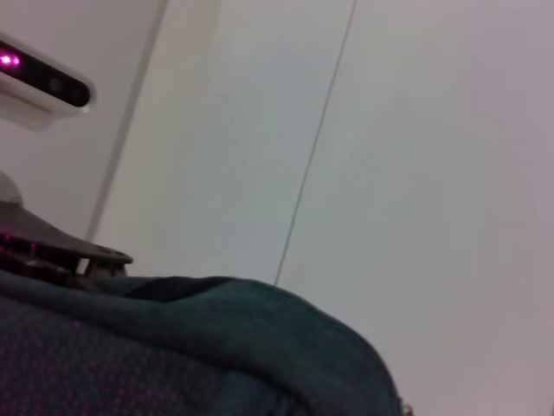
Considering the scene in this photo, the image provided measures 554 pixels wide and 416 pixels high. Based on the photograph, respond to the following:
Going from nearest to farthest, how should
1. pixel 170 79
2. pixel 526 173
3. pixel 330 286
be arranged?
pixel 526 173, pixel 330 286, pixel 170 79

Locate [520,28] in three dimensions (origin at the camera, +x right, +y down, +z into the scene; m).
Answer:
(0.198, -0.152, 0.441)

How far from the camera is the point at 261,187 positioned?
66.0 cm

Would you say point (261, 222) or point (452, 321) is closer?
point (452, 321)

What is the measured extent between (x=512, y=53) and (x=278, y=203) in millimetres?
298

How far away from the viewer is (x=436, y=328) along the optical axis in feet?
1.44

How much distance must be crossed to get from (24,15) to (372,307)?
2.625ft

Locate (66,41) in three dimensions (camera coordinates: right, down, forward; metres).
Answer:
(-0.389, -0.304, 0.949)

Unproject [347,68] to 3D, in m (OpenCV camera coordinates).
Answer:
(0.072, -0.160, 0.589)

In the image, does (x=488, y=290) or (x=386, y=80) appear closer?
(x=488, y=290)

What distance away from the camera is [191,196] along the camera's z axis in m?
0.78

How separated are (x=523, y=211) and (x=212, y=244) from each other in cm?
41.9

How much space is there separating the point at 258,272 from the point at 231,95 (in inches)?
11.01

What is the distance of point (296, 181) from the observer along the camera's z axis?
2.010 feet

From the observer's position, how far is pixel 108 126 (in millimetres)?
1032

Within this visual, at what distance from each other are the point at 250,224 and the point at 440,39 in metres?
0.31

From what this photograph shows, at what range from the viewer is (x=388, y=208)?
499 millimetres

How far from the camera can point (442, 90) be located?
0.48 meters

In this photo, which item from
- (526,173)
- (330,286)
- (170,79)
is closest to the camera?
(526,173)

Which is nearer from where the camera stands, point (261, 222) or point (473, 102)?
point (473, 102)

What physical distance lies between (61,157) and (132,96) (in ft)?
0.58

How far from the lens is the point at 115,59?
1.00 m

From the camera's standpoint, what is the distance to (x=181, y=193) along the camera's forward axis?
2.648 feet
